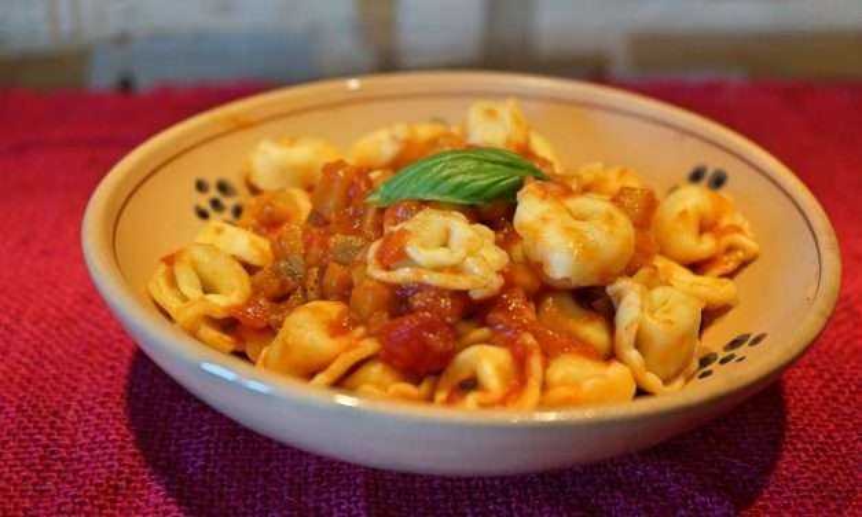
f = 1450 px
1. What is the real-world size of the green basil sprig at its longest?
5.2 centimeters
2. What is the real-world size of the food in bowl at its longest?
17.7 centimeters
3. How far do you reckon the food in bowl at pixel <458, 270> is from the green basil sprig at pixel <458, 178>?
3.2 centimeters
